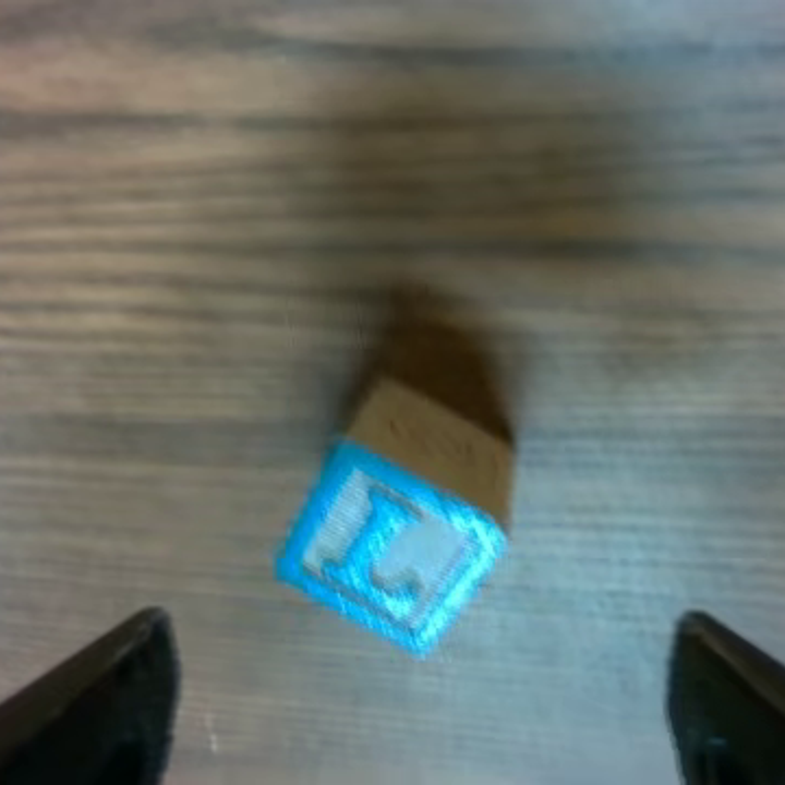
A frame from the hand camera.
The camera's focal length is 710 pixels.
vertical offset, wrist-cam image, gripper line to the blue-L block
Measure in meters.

0.003 meters up

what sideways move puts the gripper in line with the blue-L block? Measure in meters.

0.004 meters left

